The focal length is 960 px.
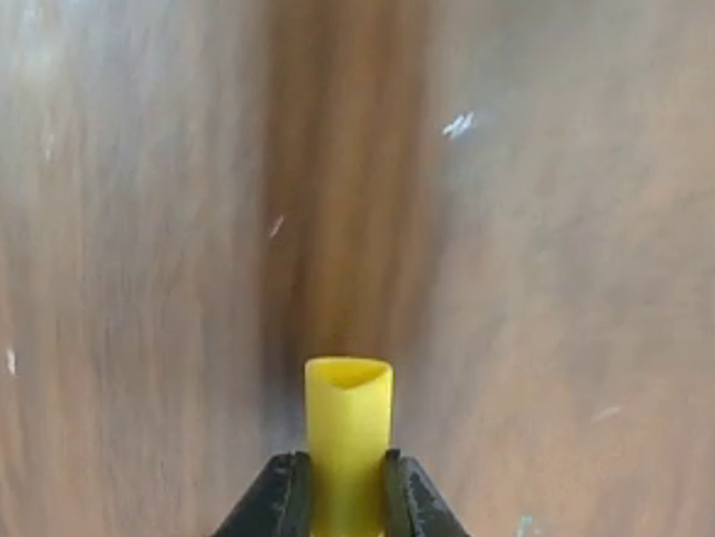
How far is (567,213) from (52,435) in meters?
0.09

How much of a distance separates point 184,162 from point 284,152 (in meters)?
0.01

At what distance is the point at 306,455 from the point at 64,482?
5.0 centimetres

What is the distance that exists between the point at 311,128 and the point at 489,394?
0.06m

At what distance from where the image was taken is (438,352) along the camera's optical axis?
0.507 ft

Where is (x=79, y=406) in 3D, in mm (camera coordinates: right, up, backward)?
(-45, -22, -155)

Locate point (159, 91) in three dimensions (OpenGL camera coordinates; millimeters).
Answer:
(-27, 24, -131)

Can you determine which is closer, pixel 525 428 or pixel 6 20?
pixel 6 20

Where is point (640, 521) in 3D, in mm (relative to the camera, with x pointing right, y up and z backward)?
(53, -47, -175)

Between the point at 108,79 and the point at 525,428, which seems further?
the point at 525,428

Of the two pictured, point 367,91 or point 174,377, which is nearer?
point 367,91

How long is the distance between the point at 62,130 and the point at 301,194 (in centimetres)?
3.4

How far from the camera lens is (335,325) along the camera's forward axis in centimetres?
15.1

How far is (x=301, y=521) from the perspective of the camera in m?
0.11

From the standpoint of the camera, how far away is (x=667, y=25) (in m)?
0.13

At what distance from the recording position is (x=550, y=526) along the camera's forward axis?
0.573ft

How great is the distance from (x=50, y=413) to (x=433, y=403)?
0.06 meters

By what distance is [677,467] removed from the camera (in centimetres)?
17.0

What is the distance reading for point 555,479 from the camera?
0.17 meters

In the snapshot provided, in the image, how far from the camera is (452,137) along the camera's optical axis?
13.7 cm

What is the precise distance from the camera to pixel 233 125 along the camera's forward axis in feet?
0.44
